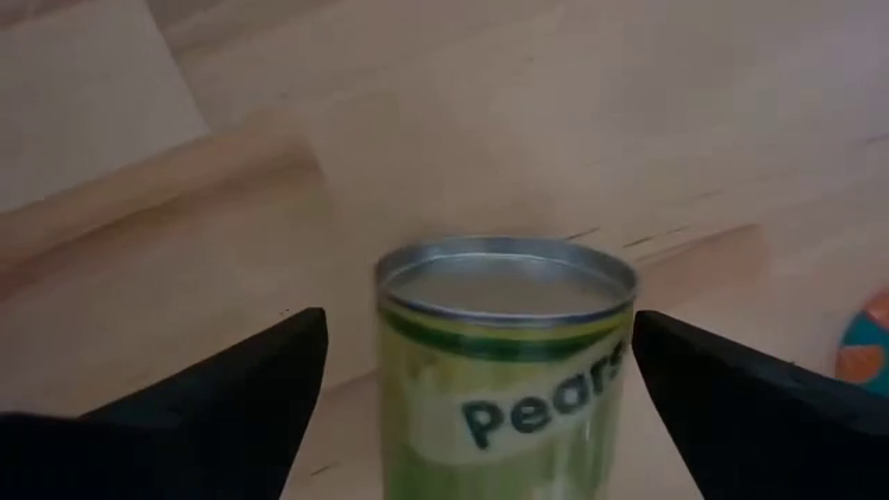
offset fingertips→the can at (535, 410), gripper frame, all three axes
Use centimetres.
right by 0.9cm, down by 1.0cm and back by 1.6cm
